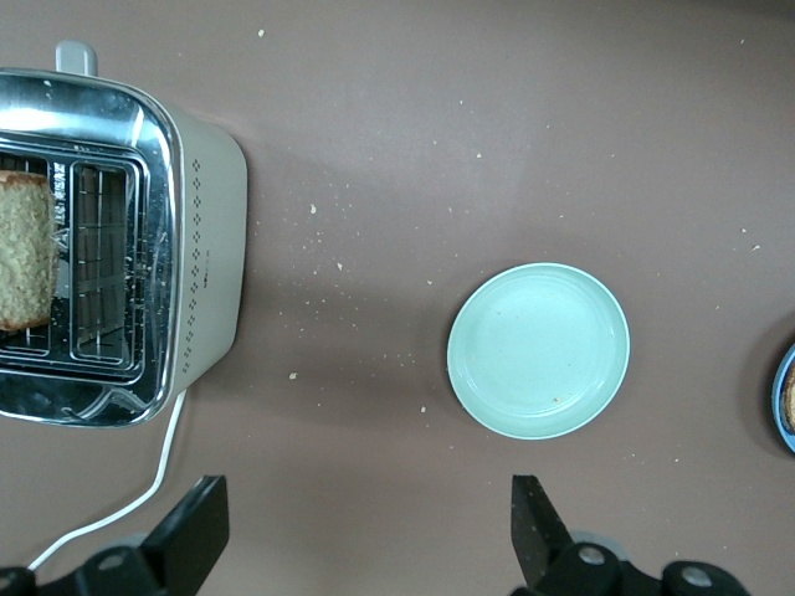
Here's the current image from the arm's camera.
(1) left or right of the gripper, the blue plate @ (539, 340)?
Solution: right
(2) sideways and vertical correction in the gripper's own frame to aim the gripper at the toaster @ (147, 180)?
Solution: Left by 16.0 cm, up by 13.0 cm.
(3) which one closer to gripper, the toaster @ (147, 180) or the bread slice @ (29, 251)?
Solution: toaster
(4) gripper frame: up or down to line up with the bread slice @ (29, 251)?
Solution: Up.
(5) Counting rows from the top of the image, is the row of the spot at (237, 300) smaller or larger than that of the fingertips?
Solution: Smaller.
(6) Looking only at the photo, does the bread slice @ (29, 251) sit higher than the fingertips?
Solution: Yes.
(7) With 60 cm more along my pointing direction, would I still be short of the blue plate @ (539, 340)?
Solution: No.
